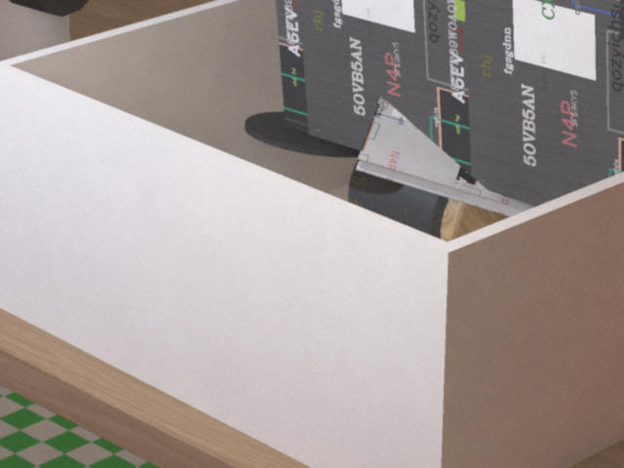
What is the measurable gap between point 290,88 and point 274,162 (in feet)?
0.404

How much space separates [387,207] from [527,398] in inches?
12.03

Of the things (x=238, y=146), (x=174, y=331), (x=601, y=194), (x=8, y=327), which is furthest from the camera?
(x=238, y=146)

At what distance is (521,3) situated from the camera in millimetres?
1459

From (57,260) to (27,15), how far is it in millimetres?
225

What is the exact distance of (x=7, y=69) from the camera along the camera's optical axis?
153.4cm

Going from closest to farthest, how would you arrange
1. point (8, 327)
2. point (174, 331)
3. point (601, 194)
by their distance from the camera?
point (601, 194) < point (174, 331) < point (8, 327)

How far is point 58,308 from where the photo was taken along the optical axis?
156.0cm

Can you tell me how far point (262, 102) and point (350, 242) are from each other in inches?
15.62

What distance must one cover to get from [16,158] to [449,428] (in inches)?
14.87

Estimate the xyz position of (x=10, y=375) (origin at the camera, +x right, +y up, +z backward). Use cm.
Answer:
(-19.3, -9.1, -155.8)

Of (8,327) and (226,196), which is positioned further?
(8,327)

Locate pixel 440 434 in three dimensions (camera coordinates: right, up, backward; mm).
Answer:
(70, -109, -1323)

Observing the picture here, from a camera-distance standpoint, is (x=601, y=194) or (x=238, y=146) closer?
(x=601, y=194)

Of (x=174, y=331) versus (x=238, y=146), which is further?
(x=238, y=146)

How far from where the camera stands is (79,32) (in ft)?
6.977

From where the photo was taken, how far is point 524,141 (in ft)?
4.922

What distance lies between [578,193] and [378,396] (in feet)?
0.520

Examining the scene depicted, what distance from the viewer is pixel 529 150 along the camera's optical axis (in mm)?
1499

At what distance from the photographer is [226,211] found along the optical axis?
1406 mm

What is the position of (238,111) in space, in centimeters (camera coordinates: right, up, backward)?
(-5.1, 8.6, -170.0)

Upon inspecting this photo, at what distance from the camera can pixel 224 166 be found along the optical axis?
139.6 cm

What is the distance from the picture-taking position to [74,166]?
150.4cm
